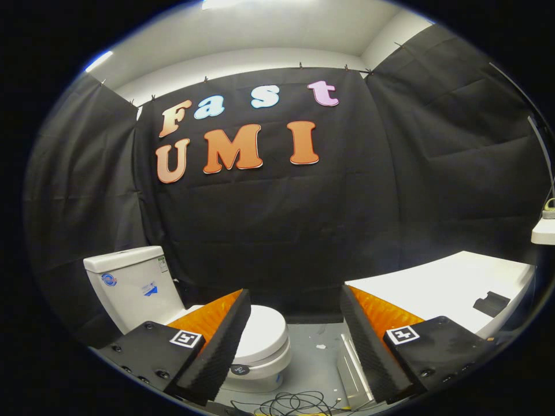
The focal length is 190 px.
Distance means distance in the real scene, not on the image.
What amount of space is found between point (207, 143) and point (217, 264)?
976mm

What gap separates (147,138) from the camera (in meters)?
1.284

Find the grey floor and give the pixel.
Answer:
(320, 358)

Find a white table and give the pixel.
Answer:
(441, 286)

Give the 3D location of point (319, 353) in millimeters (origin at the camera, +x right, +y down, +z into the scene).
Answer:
(181, 803, 627)

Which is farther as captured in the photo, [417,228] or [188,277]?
[188,277]

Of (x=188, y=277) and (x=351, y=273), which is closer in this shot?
(x=351, y=273)

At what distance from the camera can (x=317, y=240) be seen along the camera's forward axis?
110.9cm

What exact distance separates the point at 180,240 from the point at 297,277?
876mm

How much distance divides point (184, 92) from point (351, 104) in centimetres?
149.9

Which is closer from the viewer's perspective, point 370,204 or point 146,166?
point 370,204

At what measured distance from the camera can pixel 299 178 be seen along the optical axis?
1.138m

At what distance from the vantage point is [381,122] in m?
1.041

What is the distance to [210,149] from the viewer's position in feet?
3.990

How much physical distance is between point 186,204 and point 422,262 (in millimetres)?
1627

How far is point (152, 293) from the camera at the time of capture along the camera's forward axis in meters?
0.552

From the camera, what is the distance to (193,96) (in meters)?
1.277

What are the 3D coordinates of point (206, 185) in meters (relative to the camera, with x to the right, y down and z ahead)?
(-0.485, -0.175, 1.214)

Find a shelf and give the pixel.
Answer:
(550, 230)

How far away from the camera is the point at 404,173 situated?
98.2cm
